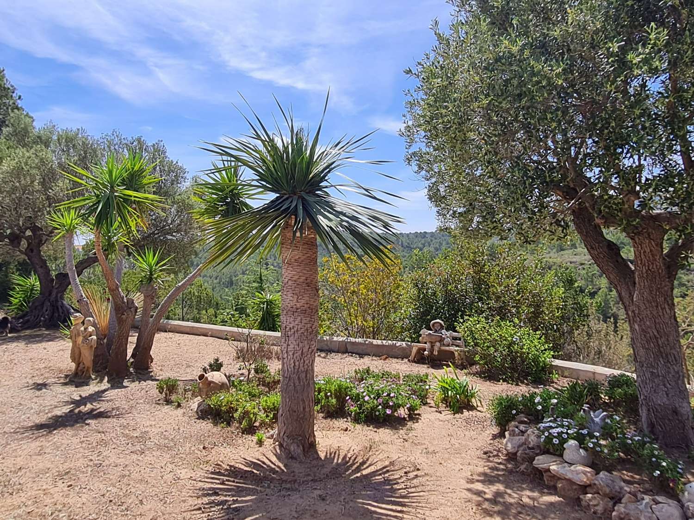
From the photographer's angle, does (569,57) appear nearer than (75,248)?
Yes

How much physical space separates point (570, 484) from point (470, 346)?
13.7 ft

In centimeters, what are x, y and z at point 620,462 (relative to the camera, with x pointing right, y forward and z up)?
(250, 378, -185)

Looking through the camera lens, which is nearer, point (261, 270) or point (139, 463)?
point (139, 463)

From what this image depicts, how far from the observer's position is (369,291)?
10.2 m

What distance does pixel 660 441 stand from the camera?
403cm

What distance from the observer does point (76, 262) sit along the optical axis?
14055 mm

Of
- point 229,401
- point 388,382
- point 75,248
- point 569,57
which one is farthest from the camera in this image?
point 75,248

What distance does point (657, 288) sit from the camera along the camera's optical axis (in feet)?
13.4

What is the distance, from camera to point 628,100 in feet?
11.4

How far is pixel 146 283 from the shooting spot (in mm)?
7270

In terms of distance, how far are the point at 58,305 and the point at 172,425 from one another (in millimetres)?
9358

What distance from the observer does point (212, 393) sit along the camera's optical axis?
5.52m

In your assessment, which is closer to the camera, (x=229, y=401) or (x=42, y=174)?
(x=229, y=401)

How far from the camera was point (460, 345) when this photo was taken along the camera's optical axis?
26.5ft

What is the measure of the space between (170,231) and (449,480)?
439 inches

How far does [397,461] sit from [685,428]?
2798mm

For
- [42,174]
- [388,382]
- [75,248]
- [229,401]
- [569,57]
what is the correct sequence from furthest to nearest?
[75,248] → [42,174] → [388,382] → [229,401] → [569,57]

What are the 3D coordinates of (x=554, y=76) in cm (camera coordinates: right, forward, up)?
(181, 361, 159)

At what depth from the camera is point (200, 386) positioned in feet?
18.3

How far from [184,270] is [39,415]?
9.17 metres

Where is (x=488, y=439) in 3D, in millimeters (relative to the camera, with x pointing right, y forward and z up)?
(1570, 4605, -1999)

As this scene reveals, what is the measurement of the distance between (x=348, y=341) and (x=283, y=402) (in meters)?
5.05
